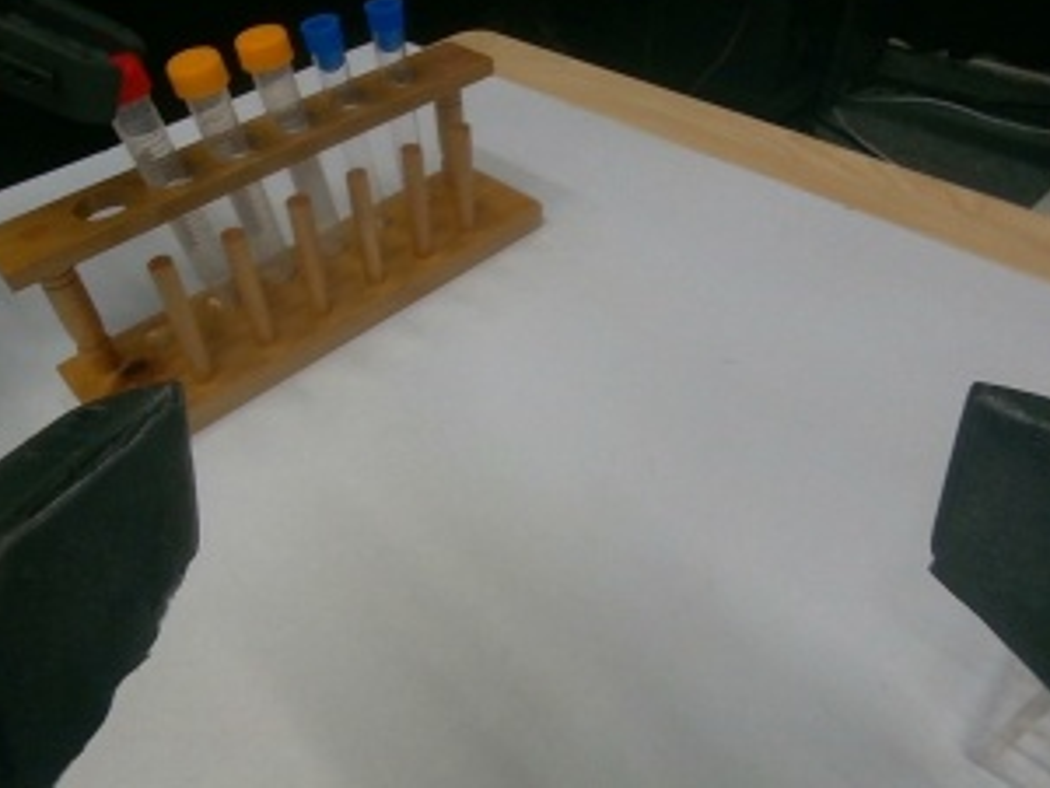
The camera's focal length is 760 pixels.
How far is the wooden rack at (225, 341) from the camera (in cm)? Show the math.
Actual span ≈ 19.4 cm
Edges: (70, 337), (475, 171)
Span in pixels = √((475 − 70)² + (337 − 171)²) = 438 px
Depth = focal length × actual span ÷ span in pixels = 760 × 19.4 ÷ 438 = 33.7 cm
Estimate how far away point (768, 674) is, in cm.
23.5
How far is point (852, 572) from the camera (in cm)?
25.8
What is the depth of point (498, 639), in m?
0.248
